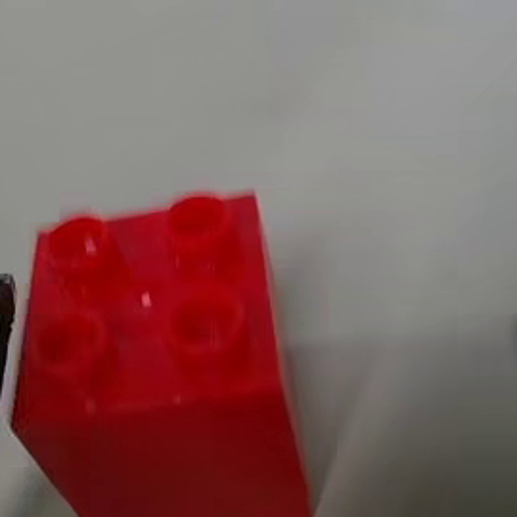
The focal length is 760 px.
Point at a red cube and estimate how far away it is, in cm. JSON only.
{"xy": [165, 366], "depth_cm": 8.5}
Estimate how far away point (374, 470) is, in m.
0.104
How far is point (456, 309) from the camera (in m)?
0.118
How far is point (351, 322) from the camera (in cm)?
11.9
